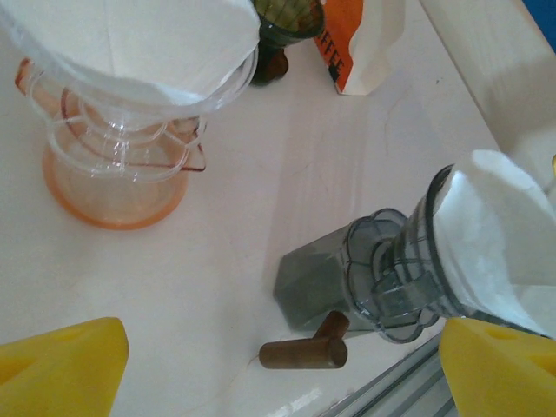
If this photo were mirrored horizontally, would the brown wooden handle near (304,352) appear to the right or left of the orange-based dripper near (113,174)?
Left.
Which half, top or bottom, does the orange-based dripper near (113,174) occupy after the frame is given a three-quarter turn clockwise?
Bottom.
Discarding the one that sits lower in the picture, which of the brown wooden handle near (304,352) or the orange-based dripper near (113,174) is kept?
The orange-based dripper.
